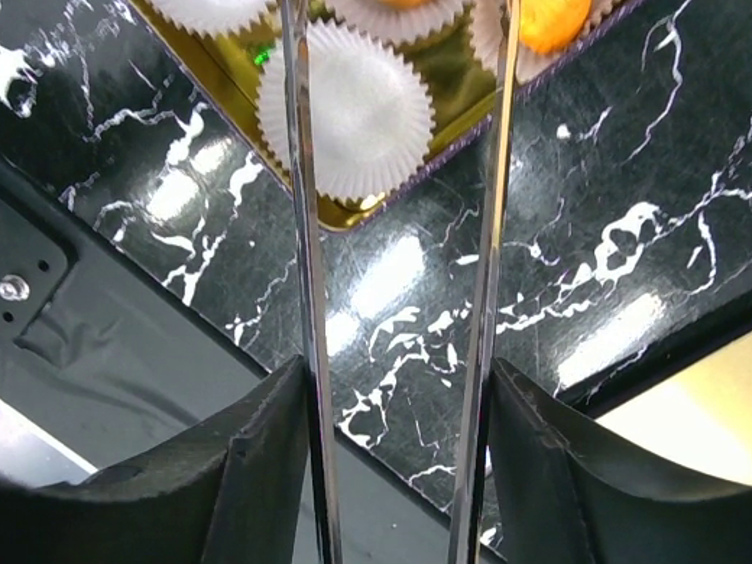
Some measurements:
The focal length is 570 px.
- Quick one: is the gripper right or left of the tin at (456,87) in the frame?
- left
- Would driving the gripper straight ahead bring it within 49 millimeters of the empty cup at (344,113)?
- yes
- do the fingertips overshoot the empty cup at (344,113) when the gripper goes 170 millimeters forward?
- yes
